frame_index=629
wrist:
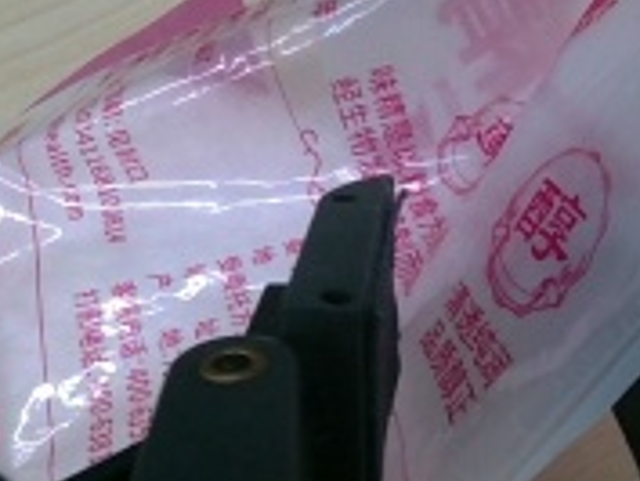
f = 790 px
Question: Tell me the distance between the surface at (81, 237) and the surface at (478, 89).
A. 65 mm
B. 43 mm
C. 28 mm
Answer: A.

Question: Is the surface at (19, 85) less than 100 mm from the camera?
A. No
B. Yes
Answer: A.

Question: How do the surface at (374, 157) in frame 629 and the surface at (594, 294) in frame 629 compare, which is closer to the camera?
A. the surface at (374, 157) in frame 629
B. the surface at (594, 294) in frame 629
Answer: B.

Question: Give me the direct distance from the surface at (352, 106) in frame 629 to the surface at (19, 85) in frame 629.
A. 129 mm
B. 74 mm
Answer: A.

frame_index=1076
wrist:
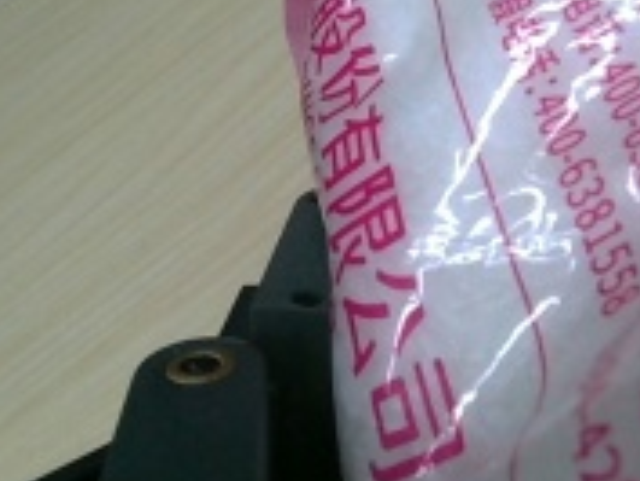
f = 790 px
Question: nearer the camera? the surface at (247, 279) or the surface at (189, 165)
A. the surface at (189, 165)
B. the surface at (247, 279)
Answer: B.

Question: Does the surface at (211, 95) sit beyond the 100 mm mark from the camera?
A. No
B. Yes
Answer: B.

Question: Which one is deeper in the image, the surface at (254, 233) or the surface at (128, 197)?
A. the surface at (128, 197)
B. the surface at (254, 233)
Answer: A.

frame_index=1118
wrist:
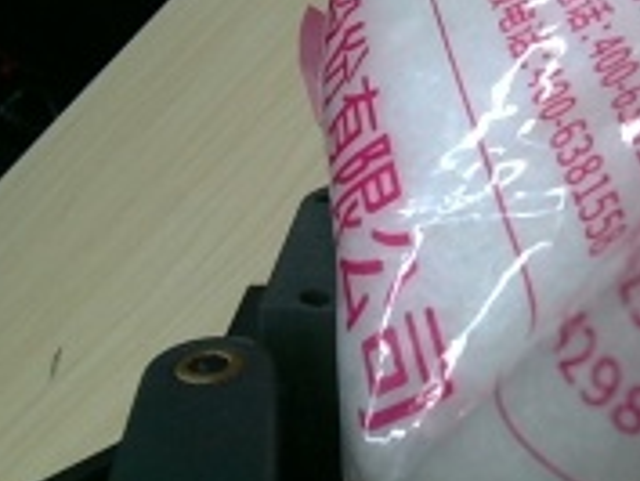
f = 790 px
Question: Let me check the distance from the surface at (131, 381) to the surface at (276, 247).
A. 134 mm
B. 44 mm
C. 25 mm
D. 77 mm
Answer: D.

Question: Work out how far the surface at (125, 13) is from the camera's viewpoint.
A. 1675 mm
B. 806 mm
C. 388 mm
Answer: A.

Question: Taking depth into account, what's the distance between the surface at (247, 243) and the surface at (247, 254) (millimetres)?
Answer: 6 mm.

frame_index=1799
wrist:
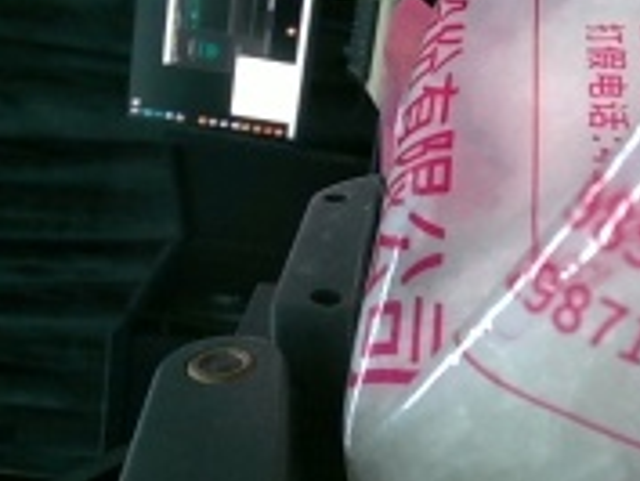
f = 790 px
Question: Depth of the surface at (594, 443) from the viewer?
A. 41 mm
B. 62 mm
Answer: B.

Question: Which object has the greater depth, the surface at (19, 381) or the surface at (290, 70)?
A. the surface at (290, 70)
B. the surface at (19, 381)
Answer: B.

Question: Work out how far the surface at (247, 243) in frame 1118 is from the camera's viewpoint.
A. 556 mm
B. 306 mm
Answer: B.

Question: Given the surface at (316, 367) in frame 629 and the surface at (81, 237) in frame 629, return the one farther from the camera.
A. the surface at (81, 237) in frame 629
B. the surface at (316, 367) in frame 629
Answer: A.

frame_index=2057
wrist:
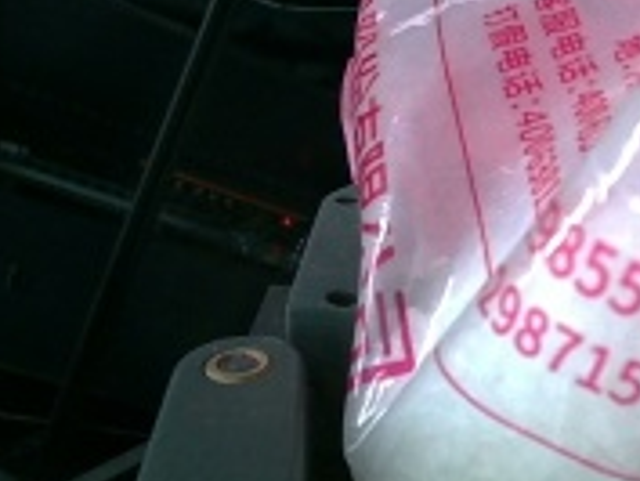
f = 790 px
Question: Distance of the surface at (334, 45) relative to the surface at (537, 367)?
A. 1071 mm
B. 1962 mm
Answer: B.

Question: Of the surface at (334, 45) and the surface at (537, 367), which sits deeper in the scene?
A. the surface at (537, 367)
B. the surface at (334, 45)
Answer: B.

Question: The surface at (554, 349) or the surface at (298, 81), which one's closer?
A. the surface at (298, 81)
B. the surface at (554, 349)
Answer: B.

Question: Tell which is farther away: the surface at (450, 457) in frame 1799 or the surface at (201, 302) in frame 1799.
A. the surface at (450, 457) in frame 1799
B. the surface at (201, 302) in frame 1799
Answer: B.

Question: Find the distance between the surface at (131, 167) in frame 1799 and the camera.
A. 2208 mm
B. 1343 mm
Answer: A.

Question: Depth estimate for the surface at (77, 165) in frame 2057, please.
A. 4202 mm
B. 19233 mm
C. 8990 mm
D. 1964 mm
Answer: D.

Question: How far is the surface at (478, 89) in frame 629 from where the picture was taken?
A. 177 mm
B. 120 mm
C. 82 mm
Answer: B.

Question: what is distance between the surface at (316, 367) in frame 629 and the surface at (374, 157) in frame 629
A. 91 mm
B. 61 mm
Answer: B.

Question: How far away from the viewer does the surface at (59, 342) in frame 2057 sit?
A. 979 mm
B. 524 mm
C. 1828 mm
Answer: C.

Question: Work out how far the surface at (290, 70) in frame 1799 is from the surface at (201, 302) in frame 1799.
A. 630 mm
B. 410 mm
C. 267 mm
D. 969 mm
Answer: A.

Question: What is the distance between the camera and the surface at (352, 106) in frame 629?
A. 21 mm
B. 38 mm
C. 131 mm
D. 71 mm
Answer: C.

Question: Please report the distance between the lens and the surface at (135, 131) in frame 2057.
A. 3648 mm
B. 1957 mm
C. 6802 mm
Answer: B.

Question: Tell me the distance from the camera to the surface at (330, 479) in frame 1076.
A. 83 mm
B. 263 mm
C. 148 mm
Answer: A.

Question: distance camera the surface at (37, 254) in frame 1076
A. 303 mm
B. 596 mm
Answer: A.

